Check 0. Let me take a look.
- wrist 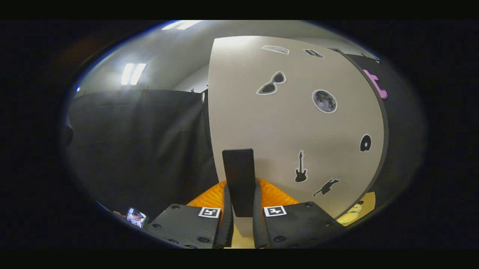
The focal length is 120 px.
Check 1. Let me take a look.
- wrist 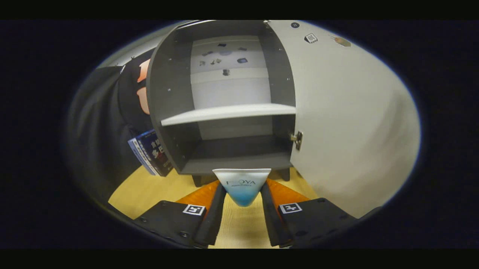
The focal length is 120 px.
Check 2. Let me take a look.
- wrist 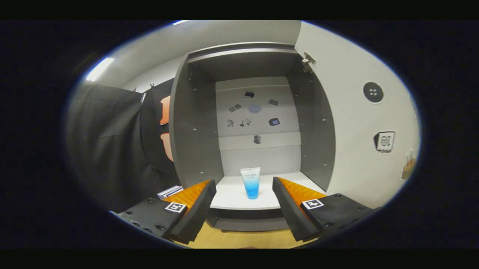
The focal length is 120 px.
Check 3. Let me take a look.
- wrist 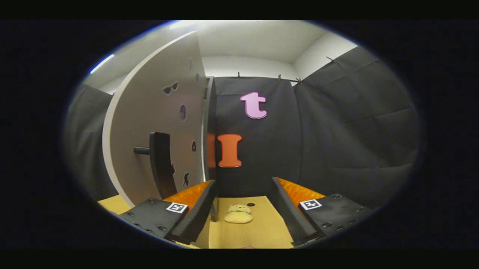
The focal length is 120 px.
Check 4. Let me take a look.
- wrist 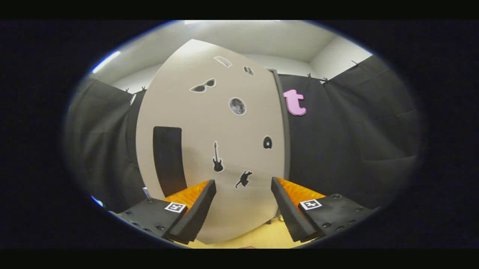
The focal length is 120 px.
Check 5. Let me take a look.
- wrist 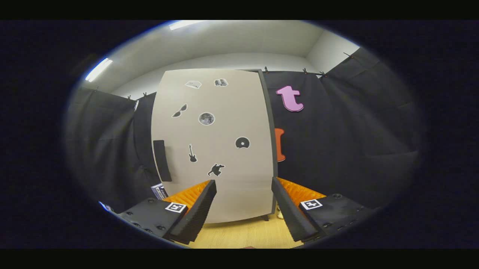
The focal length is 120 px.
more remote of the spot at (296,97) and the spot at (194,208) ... The spot at (296,97)
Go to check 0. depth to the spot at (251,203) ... 0.136 m
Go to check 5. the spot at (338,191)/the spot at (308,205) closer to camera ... The spot at (308,205)
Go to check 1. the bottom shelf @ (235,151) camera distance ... 0.499 m
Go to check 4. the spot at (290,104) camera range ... 0.945 m
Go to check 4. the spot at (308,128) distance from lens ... 0.911 m
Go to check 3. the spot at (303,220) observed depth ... 0.061 m
